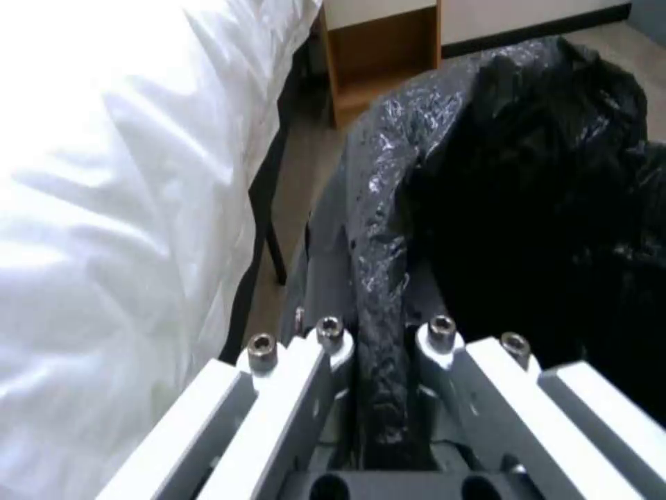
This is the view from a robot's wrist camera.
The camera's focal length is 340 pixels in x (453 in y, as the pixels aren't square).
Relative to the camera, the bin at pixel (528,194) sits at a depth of 16.8 centimeters.
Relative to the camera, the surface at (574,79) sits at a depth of 15.1 centimeters.
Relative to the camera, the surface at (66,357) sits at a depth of 18.8 centimeters.
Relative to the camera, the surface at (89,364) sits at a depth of 20.0 centimeters.
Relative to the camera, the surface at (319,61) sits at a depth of 159.3 centimeters.
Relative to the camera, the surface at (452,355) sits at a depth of 8.8 centimeters.
